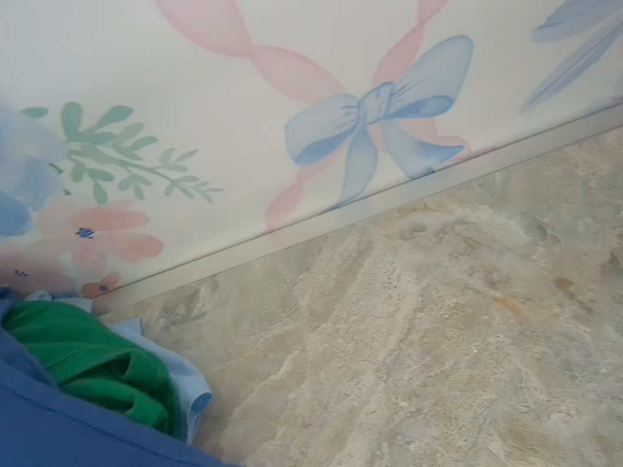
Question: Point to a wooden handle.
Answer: I can't spot any wooden handle.

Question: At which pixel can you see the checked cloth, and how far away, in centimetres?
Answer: I can't tell, because I don't see any checked cloth.

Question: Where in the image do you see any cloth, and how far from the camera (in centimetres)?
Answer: x=192, y=396, 24 centimetres

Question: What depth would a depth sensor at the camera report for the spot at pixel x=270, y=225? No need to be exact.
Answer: Approximately 36 centimetres

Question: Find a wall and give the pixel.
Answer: x=253, y=30

